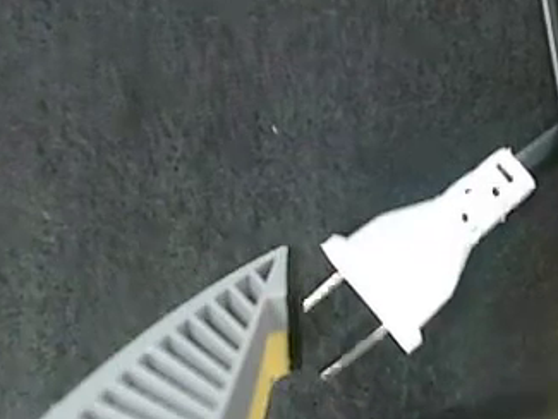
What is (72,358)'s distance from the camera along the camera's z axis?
6.22 inches

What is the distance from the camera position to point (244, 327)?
0.373 feet

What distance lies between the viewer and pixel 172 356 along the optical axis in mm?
107

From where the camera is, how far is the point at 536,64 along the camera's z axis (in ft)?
0.46

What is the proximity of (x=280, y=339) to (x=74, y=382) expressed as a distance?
0.06 metres

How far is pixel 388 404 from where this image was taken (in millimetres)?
152

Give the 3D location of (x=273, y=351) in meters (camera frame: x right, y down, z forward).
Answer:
(-0.001, 0.021, 0.118)

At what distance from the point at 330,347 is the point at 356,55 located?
0.06 metres

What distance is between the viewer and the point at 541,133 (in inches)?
5.56

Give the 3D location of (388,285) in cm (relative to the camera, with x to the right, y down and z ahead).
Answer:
(1.9, 1.3, 13.6)

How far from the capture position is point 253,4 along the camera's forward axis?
14.4 centimetres

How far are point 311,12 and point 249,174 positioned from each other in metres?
0.03

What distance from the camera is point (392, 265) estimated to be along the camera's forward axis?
5.35 inches

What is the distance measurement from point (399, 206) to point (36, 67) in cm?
7.3

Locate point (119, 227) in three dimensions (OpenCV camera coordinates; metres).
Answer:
(-0.030, 0.003, 0.153)

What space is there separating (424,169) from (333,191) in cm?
1.8

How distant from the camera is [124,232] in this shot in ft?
0.50
